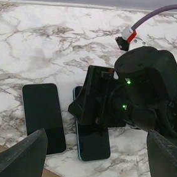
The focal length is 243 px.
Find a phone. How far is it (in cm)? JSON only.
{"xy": [92, 140], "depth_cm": 48.5}
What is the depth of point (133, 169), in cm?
49.6
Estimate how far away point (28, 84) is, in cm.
49.6
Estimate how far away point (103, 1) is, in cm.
64.0
